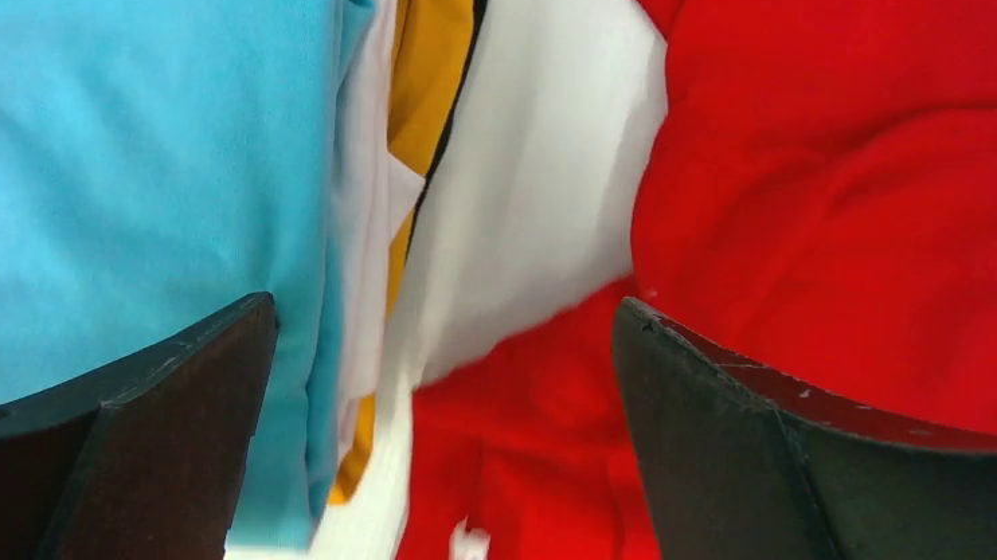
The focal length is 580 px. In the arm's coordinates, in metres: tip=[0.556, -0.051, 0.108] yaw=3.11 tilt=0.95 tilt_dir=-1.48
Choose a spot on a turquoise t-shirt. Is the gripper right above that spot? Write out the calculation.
Turquoise t-shirt: at (86, 116)
Going straight down, the gripper lands at: (471, 302)
Gap right in the picture ≈ -0.088 m
Gap up in the picture ≈ 0.050 m
Picture right, in the arm's axes = (cos(yaw), sin(yaw)) = (cos(3.11), sin(3.11)) = (-1.000, 0.032)
Picture up, in the arm's axes = (-sin(yaw), cos(yaw)) = (-0.032, -1.000)
Move = gap right × picture right + gap up × picture up = -0.088 × (-1.000, 0.032) + 0.050 × (-0.032, -1.000) = (0.086, -0.053) m
Target = tip + move = (0.556, -0.051) + (0.086, -0.053) = (0.642, -0.104) m
Distance to move = √(0.086² + (-0.053)²) = 0.101 m
Lined up (within 0.02 m)? 0.101 ≥ 0.02, so no
